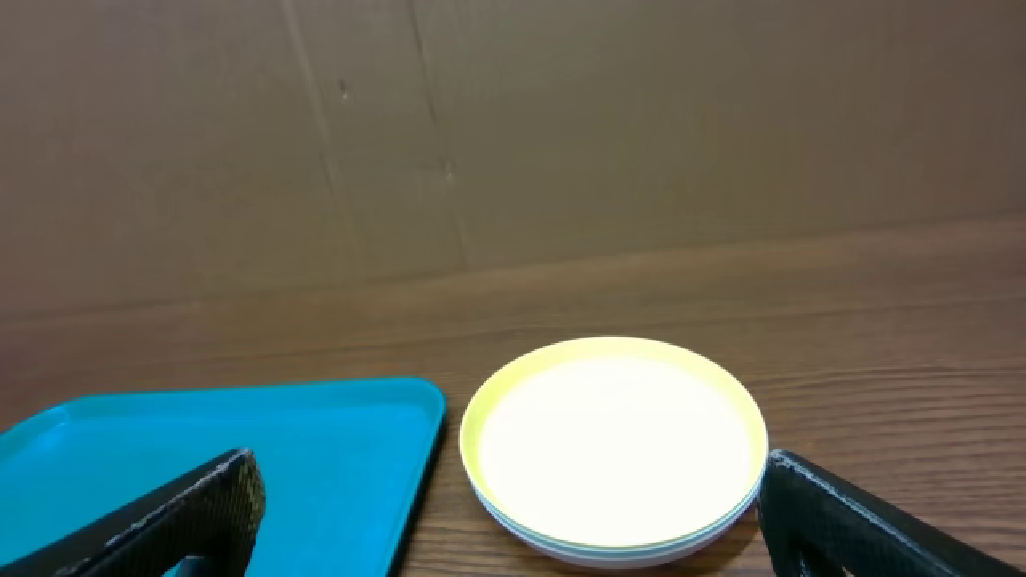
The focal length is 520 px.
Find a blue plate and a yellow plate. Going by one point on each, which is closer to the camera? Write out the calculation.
Blue plate: pixel (340, 438), depth ~ 39.6 cm
Yellow plate: pixel (614, 446), depth ~ 32.8 cm
Depths: 32.8 < 39.6
Answer: yellow plate
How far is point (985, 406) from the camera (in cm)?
31.3
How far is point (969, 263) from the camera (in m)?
0.456
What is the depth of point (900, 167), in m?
0.525
